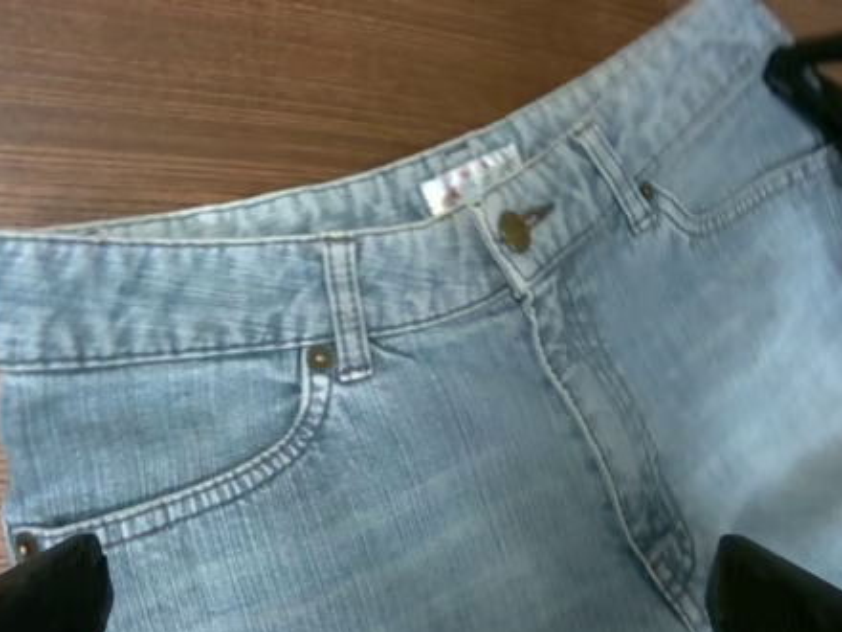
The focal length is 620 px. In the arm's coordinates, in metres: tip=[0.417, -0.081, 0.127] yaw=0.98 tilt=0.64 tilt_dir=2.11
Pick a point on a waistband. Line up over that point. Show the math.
Waistband: at (326, 261)
Going straight down, the gripper lands at: (293, 480)
Gap right in the image ≈ 0.009 m
Gap up in the image ≈ 0.081 m
Image right, in the arm's axes = (cos(yaw), sin(yaw)) = (cos(0.98), sin(0.98)) = (0.557, 0.830)
Image up, in the arm's axes = (-sin(yaw), cos(yaw)) = (-0.830, 0.557)
Move = gap right × image right + gap up × image up = 0.009 × (0.557, 0.830) + 0.081 × (-0.830, 0.557) = (-0.062, 0.053) m
Goal = tip + move = (0.417, -0.081) + (-0.062, 0.053) = (0.355, -0.028) m
Distance to move = √((-0.062)² + 0.053²) = 0.082 m
Lined up already (within 0.02 m)? 0.082 ≥ 0.02, so no
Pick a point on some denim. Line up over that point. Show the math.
Denim: at (427, 516)
Going straight down, the gripper lands at: (293, 480)
Gap right in the image ≈ 0.052 m
Gap up in the image ≈ -0.015 m
Image right, in the arm's axes = (cos(yaw), sin(yaw)) = (cos(0.98), sin(0.98)) = (0.557, 0.830)
Image up, in the arm's axes = (-sin(yaw), cos(yaw)) = (-0.830, 0.557)
Move = gap right × image right + gap up × image up = 0.052 × (0.557, 0.830) + (-0.015) × (-0.830, 0.557) = (0.041, 0.035) m
Goal = tip + move = (0.417, -0.081) + (0.041, 0.035) = (0.458, -0.046) m
Distance to move = √(0.041² + 0.035²) = 0.054 m
Lined up already (within 0.02 m)? 0.054 ≥ 0.02, so no
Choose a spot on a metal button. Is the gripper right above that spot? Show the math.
Metal button: at (517, 232)
Going straight down, the gripper lands at: (293, 480)
Gap right in the image ≈ 0.088 m
Gap up in the image ≈ 0.100 m
Image right, in the arm's axes = (cos(yaw), sin(yaw)) = (cos(0.98), sin(0.98)) = (0.557, 0.830)
Image up, in the arm's axes = (-sin(yaw), cos(yaw)) = (-0.830, 0.557)
Move = gap right × image right + gap up × image up = 0.088 × (0.557, 0.830) + 0.100 × (-0.830, 0.557) = (-0.034, 0.129) m
Goal = tip + move = (0.417, -0.081) + (-0.034, 0.129) = (0.383, 0.048) m
Distance to move = √((-0.034)² + 0.129²) = 0.133 m
Lined up (within 0.02 m)? 0.133 ≥ 0.02, so no
